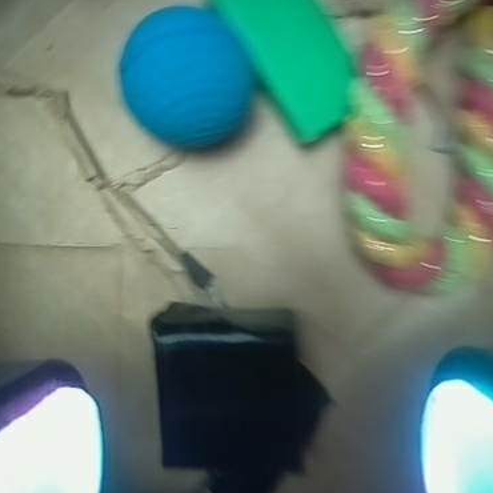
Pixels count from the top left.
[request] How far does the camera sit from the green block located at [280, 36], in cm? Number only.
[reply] 14.0
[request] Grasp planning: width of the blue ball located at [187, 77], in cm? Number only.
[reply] 3.9
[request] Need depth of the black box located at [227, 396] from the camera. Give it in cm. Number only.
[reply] 13.7
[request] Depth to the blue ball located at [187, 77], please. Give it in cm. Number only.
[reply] 12.6
